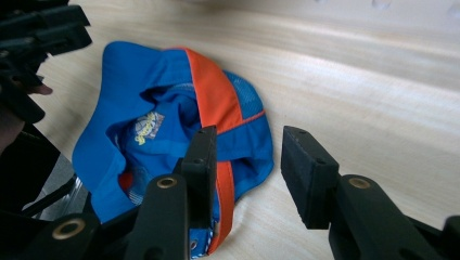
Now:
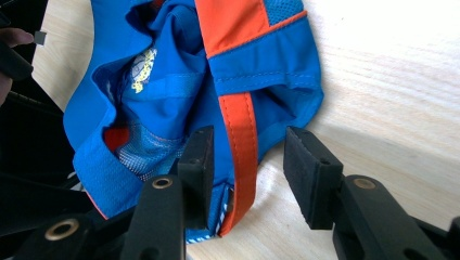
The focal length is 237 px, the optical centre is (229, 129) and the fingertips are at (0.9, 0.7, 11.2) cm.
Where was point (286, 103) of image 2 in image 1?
[252, 165]
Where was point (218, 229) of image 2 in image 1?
[207, 249]
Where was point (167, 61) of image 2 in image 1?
[171, 128]
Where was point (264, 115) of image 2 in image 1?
[238, 174]
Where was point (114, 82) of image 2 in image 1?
[120, 134]
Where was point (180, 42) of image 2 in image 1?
[182, 119]
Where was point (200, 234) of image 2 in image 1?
[194, 253]
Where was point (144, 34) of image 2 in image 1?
[150, 102]
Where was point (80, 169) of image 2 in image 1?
[98, 207]
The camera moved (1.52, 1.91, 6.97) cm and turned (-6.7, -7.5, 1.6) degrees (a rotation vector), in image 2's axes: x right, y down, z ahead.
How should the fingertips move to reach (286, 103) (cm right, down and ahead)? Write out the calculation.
Match in image 1: (252, 165)
Lens distortion: small
Without the rotation = (252, 165) rotated by (6.7, 7.5, -1.6) degrees = (284, 136)
Parallax in y = 136 - 103 = 33 px
Pixels from centre = 136 - 129 = 7 px
Depth = (focal length * move down - pixels from centre * move ahead) / parallax = (237 * 1.91 - 7 * 6.97) / 33 = (452.67 - 48.79) / 33 = 403.88 / 33 = 12.2 cm
Right of the camera = (x - centre x) * depth / focal length = (286 - 229) * 12.2 / 237 = 2.9 cm
Down from the camera = (y - centre y) * depth / focal length = (103 - 129) * 12.2 / 237 = -1.3 cm
From the fingertips = (right, down, depth) - fingertips = (2.9, -1.3, 12.2) - (0.9, 0.7, 11.2) = (2.0, -2.0, 1.0) cm
Between the fingers? no
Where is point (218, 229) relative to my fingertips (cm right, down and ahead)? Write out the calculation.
Match in image 1: (207, 249)
Lens distortion: small
Without the rotation = (207, 249) rotated by (6.7, 7.5, -1.6) degrees = (241, 216)
Parallax in x = 241 - 218 = 23 px
Pixels from centre = 241 - 229 = 12 px
Depth = (focal length * move right - pixels from centre * move ahead) / parallax = (237 * 1.52 - 12 * 6.97) / 23 = (360.24 - 83.64) / 23 = 276.6 / 23 = 12.0 cm
Right of the camera = (x - centre x) * depth / focal length = (218 - 229) * 12.0 / 237 = -0.6 cm
Down from the camera = (y - centre y) * depth / focal length = (229 - 129) * 12.0 / 237 = 5.1 cm
From the fingertips = (right, down, depth) - fingertips = (-0.6, 5.1, 12.0) - (0.9, 0.7, 11.2) = (-1.5, 4.4, 0.8) cm
Between the fingers? no
